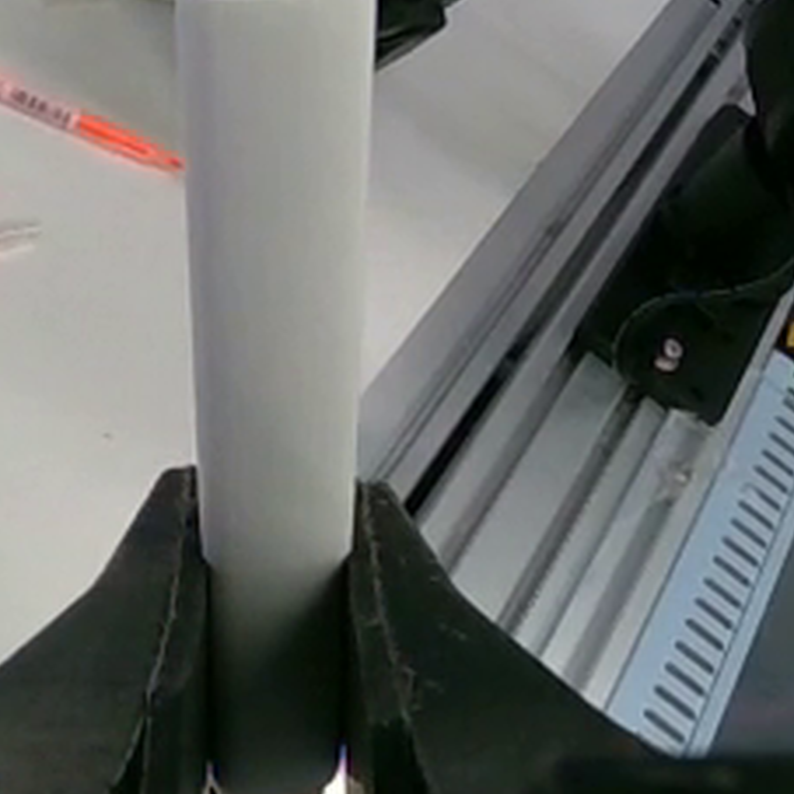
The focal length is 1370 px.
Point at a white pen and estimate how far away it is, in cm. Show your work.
Pixel: (274, 278)
Edges: (187, 206), (365, 206)
Span in pixels = 365 - 187 = 178 px
Actual span ~ 1.3 cm
Depth = focal length * actual span / span in pixels = 1370 * 1.3 / 178 = 10.0 cm
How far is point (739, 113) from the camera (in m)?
0.683
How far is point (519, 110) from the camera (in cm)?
64.0
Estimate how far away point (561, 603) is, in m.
0.494
